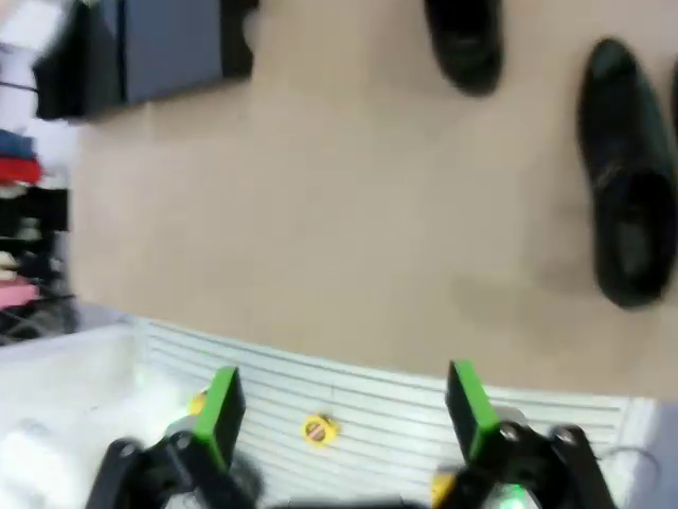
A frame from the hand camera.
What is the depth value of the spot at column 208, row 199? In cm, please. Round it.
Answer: 53 centimeters
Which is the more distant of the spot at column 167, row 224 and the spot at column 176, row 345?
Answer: the spot at column 176, row 345
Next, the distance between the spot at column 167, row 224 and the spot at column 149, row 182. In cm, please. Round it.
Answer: 9 centimeters
